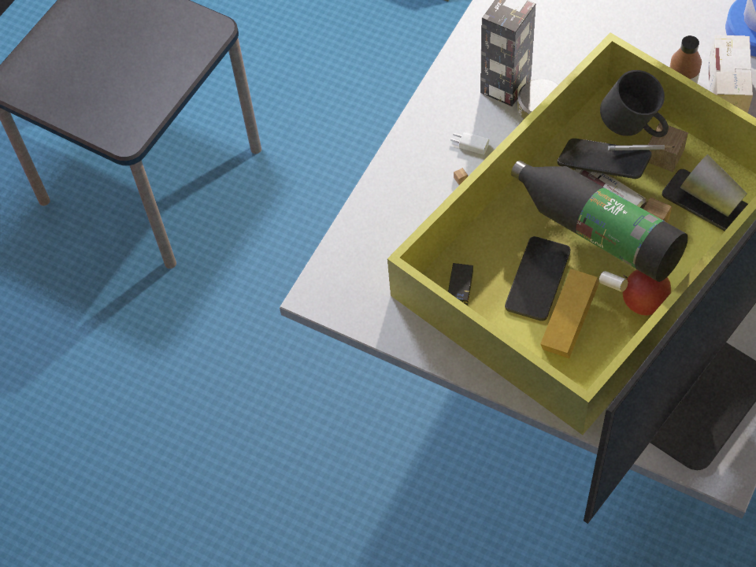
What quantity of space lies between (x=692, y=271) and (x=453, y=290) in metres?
0.389

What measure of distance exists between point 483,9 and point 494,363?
2.517 ft

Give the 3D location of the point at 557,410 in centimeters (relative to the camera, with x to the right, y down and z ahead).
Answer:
(28.2, 20.0, 221.5)

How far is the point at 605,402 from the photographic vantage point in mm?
2209

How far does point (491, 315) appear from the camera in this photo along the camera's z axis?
7.636ft

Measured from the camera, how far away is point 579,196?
2.263m

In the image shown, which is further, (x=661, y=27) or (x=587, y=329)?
(x=661, y=27)

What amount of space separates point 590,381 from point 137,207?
1550 mm

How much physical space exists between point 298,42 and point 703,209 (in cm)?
157.8

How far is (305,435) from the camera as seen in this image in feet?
10.219

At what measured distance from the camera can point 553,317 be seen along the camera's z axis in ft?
7.458

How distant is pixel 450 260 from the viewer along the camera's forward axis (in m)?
2.385

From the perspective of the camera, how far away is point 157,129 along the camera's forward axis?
9.812 ft

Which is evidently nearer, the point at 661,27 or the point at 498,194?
the point at 498,194

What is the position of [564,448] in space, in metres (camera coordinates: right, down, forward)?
(0.407, 0.360, 3.067)

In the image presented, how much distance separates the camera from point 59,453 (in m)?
3.125

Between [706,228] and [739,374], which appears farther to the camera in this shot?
[706,228]

